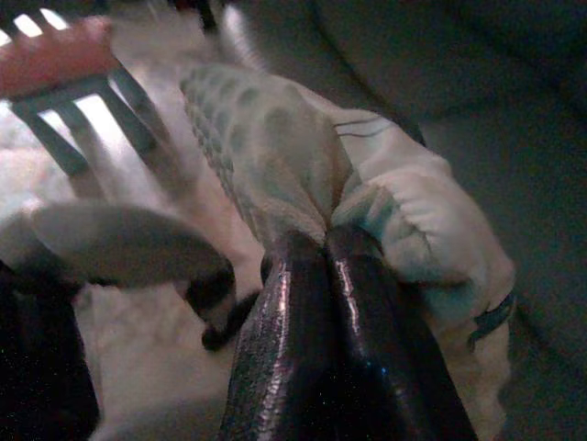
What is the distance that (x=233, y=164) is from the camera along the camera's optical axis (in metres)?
0.120

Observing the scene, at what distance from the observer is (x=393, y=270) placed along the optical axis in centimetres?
8.2

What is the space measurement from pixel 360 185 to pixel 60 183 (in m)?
1.549

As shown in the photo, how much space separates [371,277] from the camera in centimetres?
6.8

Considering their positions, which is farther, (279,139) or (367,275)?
(279,139)

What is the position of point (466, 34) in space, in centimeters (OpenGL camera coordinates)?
(37.9, 40.6, -81.7)

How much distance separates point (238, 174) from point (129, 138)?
4.244 ft

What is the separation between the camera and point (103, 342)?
1019 mm

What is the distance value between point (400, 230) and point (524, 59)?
922 mm

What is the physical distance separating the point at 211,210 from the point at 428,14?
2.505 feet

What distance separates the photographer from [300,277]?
68 mm

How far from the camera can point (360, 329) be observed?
61 millimetres

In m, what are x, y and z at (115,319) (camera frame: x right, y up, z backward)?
(-0.505, -0.283, -1.047)

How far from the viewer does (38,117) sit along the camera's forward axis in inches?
45.34

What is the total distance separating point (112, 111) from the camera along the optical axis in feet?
3.842

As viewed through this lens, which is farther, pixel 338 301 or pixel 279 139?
pixel 279 139

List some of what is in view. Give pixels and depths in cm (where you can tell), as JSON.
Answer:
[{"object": "red-seated stool", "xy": [64, 61]}, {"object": "pillow", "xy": [303, 156], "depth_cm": 11.4}]

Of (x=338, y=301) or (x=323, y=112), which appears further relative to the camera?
(x=323, y=112)
